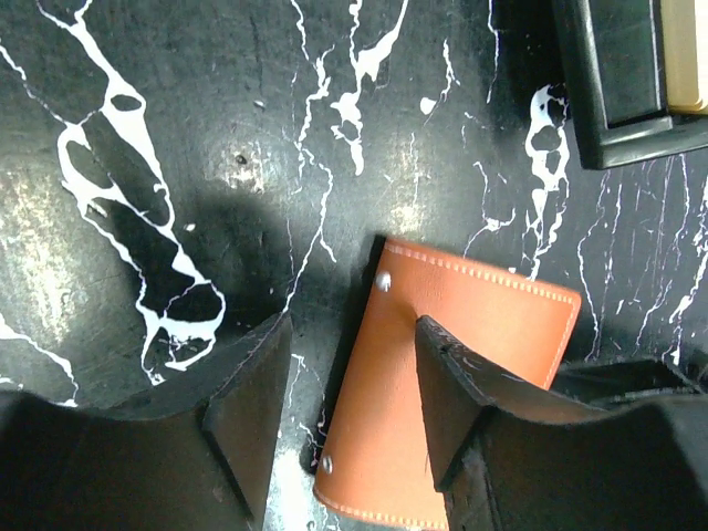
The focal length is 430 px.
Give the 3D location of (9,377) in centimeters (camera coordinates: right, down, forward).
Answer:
(-9.8, 3.1, 12.1)

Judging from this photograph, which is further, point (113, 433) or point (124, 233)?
point (124, 233)

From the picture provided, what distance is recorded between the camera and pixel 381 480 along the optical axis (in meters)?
0.161

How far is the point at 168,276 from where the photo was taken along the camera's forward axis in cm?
13.2

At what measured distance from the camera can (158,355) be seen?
13.7cm

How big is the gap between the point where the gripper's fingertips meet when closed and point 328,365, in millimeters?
25

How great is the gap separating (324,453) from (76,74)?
5.87 inches

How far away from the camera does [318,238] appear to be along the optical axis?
0.492ft

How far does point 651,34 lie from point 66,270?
0.619ft

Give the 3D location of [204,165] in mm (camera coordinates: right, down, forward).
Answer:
(-45, -31, 129)

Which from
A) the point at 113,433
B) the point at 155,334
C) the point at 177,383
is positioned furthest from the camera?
the point at 155,334

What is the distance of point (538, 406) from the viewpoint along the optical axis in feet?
0.239

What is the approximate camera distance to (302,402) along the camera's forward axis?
0.537ft

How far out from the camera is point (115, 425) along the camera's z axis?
0.043 m

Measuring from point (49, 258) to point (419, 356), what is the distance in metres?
0.111

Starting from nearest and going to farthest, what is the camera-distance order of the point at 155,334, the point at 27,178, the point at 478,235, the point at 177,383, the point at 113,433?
the point at 113,433
the point at 177,383
the point at 27,178
the point at 155,334
the point at 478,235

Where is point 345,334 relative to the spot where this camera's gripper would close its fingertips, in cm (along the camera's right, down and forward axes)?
(-0.2, 0.5, 1.5)

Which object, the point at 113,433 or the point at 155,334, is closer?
the point at 113,433

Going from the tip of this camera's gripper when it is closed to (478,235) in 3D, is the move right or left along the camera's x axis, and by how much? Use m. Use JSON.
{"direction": "right", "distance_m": 0.053}

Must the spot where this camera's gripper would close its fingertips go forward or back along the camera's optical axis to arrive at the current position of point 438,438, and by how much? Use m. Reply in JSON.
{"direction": "back", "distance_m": 0.040}

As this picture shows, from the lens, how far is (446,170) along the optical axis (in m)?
0.165

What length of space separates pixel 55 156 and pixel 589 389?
219 mm

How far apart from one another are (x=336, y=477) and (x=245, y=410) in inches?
3.37

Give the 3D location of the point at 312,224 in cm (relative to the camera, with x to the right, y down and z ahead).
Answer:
(-1.5, -1.6, 14.8)

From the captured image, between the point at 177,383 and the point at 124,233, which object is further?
the point at 124,233

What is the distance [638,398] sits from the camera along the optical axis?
0.625 ft
